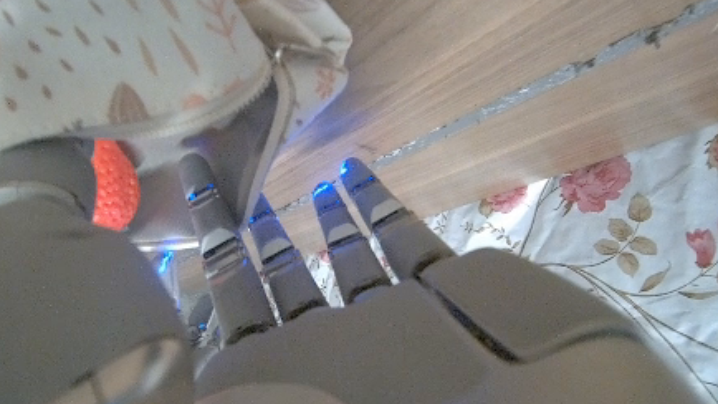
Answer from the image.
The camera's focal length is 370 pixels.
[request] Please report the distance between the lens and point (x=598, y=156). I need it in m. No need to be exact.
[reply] It's about 0.40 meters away.
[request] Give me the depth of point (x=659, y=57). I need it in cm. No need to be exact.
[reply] About 22 centimeters.
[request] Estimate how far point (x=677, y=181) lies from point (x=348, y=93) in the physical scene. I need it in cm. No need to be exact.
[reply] Estimated: 36 centimeters.
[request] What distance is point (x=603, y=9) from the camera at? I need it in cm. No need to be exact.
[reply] Roughly 16 centimeters.
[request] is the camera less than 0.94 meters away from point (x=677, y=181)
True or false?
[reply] true
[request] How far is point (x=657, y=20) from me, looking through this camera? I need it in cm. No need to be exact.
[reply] 18 centimeters from the camera.
